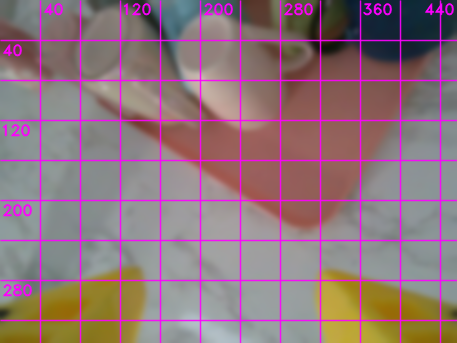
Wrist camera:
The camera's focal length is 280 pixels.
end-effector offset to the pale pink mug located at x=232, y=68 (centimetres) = 0 to the right; 6 up; 16 forward
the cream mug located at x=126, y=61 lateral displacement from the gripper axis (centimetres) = 9 to the left
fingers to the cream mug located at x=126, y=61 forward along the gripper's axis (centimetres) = 19
